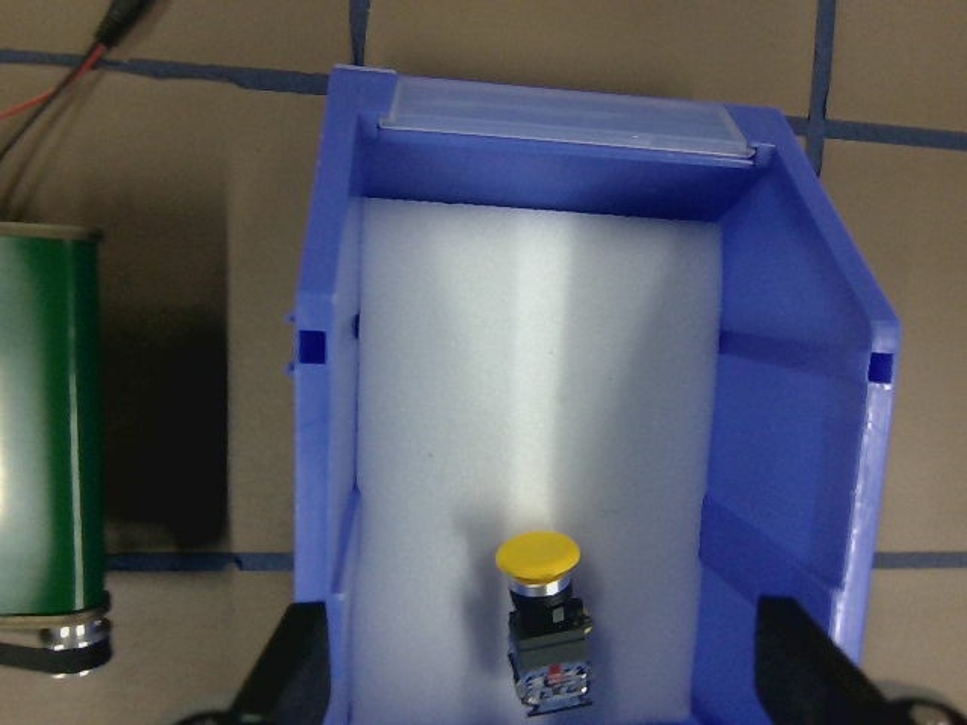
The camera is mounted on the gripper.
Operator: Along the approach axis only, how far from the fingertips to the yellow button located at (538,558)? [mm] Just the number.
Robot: 154
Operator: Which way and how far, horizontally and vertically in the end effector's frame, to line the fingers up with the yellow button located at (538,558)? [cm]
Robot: right by 1, down by 5
